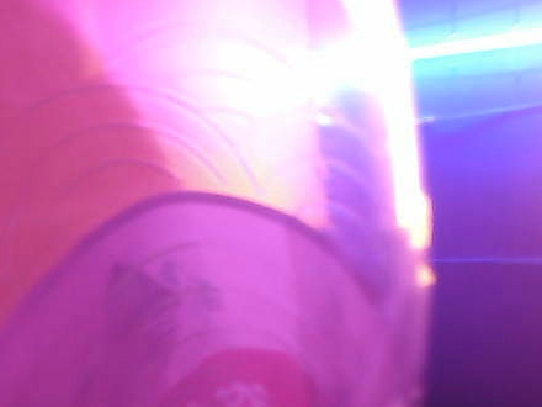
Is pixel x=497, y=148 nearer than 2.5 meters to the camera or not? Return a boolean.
True
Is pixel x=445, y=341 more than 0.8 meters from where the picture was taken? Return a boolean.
True
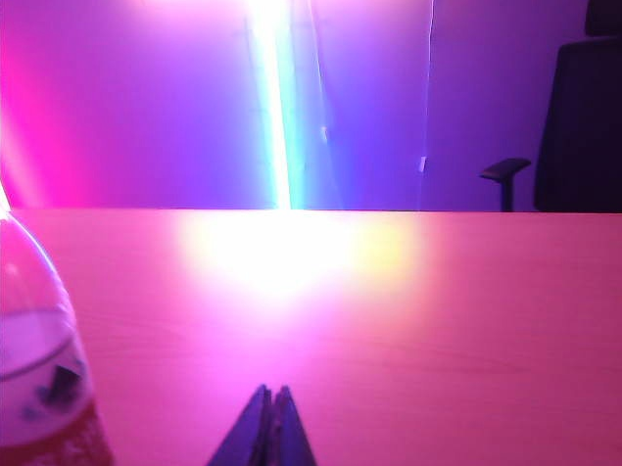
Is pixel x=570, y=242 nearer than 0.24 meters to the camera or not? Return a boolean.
False
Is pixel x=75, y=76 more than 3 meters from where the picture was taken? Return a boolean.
False
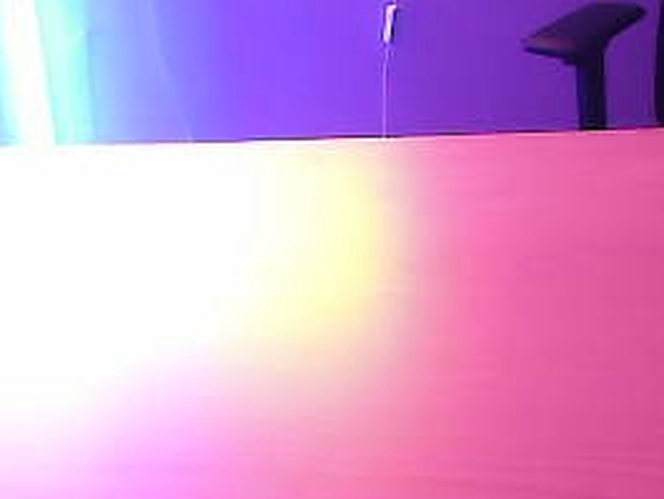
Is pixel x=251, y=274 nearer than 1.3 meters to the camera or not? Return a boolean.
True
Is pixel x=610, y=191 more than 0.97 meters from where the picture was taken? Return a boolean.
False
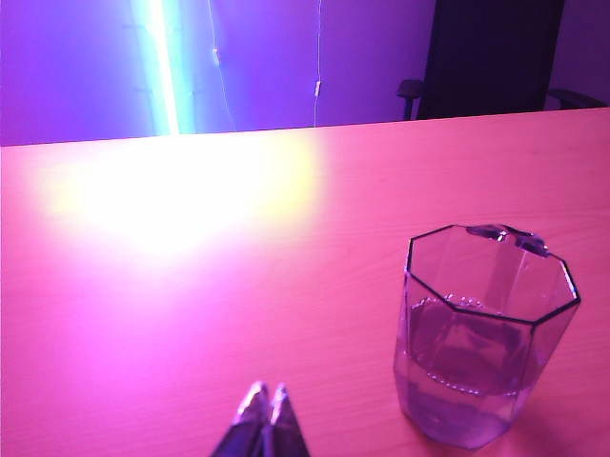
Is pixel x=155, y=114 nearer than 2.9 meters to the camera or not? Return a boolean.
True
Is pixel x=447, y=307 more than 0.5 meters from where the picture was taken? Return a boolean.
False
